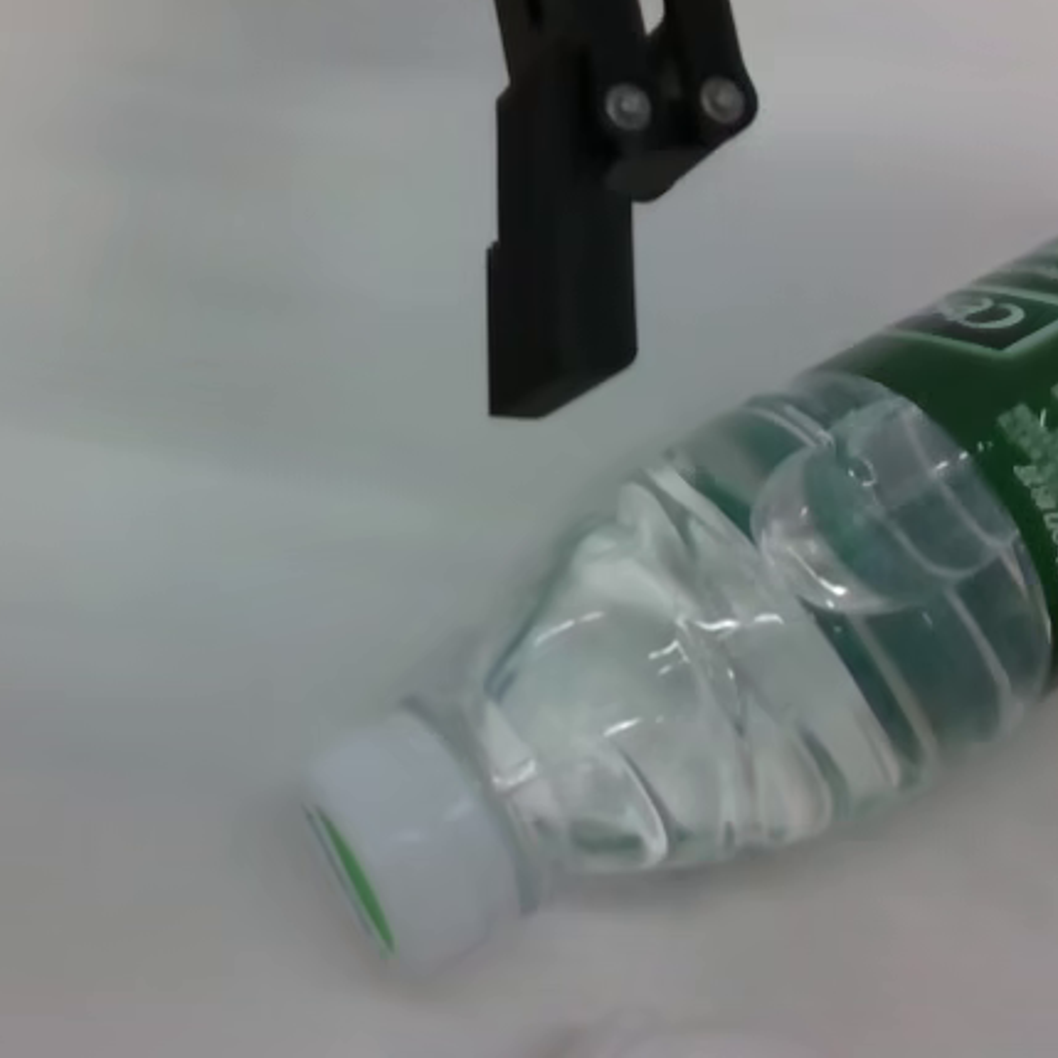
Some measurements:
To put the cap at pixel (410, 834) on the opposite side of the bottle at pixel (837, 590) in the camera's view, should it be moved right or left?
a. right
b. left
a. right
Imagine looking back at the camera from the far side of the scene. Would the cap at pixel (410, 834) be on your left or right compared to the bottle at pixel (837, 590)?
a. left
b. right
b. right
